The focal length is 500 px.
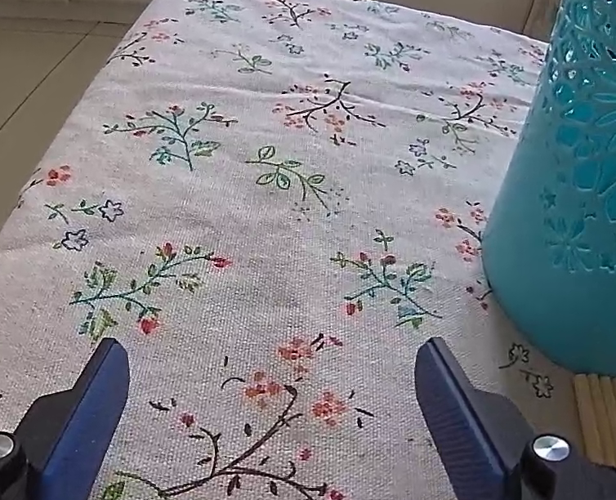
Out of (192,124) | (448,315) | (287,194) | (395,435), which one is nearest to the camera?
(395,435)

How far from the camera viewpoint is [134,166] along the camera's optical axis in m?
0.19

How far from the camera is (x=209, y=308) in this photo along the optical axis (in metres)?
0.16

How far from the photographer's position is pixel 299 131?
221 mm

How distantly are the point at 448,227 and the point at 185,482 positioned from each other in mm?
140

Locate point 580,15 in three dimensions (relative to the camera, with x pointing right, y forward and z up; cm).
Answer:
(7.8, 11.5, 6.3)

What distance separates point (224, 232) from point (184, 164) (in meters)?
0.04

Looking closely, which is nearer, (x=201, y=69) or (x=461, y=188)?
(x=461, y=188)

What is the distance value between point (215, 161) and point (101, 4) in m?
1.13

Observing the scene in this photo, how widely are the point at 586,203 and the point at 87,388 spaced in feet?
0.45

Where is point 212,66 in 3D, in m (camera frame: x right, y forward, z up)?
(-0.049, 0.246, 0.095)

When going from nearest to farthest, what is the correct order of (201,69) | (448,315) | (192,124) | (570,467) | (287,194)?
(570,467) < (448,315) < (287,194) < (192,124) < (201,69)

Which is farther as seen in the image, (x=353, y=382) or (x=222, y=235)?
(x=222, y=235)

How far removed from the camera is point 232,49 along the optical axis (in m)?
0.26

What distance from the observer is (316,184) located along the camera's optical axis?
0.20 metres

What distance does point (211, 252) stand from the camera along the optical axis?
0.562 feet

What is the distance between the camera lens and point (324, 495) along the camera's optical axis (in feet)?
0.40

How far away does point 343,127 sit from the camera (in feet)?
0.76

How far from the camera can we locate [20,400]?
4.73 inches

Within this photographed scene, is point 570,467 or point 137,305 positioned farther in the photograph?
point 137,305

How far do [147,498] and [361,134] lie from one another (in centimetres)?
18.0

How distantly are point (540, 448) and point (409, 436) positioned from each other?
0.07 metres

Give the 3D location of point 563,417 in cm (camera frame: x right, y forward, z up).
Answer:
(8.8, 15.1, -5.8)
